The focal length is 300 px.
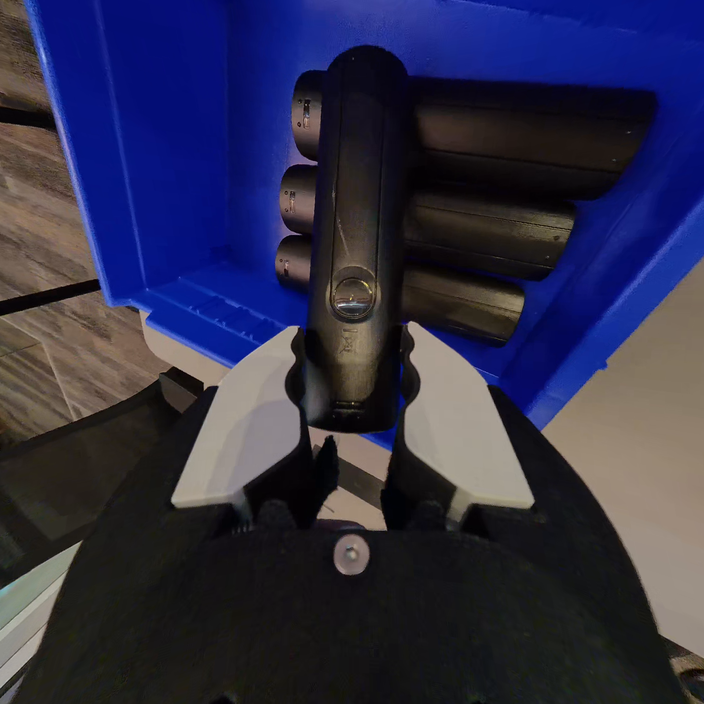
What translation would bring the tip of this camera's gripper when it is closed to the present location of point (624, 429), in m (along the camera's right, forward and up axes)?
(0.192, 0.066, -0.065)

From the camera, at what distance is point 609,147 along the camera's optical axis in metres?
0.13

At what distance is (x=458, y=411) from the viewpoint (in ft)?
0.27

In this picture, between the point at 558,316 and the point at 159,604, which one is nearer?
the point at 159,604

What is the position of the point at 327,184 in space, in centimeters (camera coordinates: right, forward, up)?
(-1.1, 13.3, 7.6)

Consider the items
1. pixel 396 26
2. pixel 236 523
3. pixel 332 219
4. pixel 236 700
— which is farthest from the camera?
pixel 396 26

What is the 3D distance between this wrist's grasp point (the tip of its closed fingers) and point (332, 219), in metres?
0.05

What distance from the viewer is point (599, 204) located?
15.9 cm

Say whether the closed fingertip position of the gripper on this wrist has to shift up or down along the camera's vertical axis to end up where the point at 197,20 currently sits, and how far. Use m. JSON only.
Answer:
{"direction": "up", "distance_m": 0.185}

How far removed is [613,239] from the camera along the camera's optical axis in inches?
6.23

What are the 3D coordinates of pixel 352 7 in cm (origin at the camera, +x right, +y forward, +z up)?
(0.0, 16.2, 18.9)

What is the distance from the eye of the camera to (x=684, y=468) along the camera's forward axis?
0.20 meters

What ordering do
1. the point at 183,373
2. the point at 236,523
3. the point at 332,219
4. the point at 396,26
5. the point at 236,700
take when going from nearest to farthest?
the point at 236,700 < the point at 236,523 < the point at 332,219 < the point at 396,26 < the point at 183,373

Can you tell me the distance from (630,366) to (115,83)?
0.34m

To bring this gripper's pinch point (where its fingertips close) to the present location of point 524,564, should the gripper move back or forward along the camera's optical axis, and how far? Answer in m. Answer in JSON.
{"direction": "back", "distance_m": 0.095}

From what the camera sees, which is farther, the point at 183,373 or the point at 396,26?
the point at 183,373

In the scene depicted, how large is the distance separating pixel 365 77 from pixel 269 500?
16.6 centimetres

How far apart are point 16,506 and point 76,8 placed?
1.01 meters

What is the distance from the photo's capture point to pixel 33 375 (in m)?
2.68

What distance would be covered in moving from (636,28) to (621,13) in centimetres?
1.2

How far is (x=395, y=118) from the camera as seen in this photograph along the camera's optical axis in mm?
131

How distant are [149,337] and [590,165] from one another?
45.9cm

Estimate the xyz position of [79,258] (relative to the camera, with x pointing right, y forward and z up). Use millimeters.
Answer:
(-1500, 1623, 515)

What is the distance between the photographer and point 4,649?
2850mm

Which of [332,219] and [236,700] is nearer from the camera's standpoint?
[236,700]

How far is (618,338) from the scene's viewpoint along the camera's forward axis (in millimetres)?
143

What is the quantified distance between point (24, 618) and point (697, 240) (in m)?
5.20
